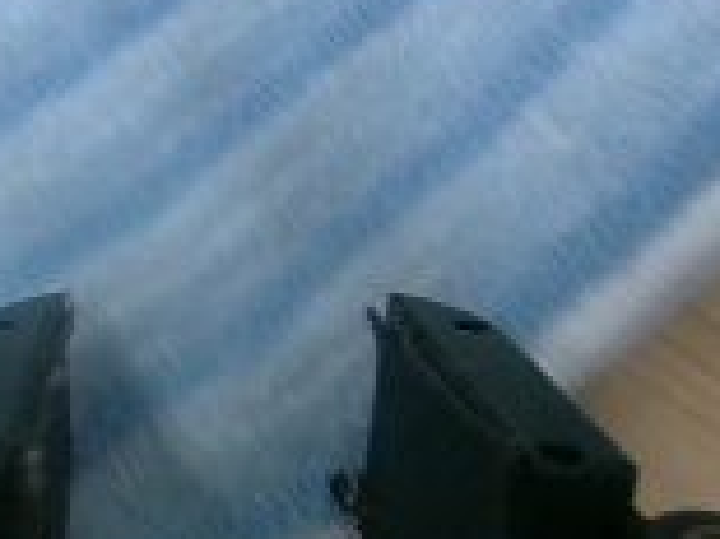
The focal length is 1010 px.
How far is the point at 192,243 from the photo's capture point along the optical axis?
4.40 inches

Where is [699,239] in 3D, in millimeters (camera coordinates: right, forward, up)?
(39, 134, 3)

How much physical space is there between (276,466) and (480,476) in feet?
0.091

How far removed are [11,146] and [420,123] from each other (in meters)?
0.048

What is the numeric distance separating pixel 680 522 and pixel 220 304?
0.051 m

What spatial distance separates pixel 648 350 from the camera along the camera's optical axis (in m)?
0.132

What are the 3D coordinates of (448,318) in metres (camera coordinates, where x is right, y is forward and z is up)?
(0.007, 0.095, -0.005)

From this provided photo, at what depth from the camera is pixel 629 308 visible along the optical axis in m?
0.123

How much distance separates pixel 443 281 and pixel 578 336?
1.5cm

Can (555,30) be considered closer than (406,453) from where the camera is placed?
No

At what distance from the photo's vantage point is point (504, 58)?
5.03 inches

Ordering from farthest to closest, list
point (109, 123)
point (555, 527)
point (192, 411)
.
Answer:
point (109, 123), point (192, 411), point (555, 527)

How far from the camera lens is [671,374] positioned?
0.132 metres

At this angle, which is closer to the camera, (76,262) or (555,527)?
(555,527)

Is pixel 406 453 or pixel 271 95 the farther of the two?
pixel 271 95

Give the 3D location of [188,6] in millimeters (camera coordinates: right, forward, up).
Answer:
(-22, 131, 34)

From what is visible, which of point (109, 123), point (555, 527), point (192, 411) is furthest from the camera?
point (109, 123)

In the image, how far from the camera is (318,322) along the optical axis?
10.8cm

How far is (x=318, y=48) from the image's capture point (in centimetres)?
12.8

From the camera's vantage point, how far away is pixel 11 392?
0.251ft

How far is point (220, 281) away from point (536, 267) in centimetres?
3.3

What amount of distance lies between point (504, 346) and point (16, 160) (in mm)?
62

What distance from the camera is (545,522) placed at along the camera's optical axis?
74 millimetres
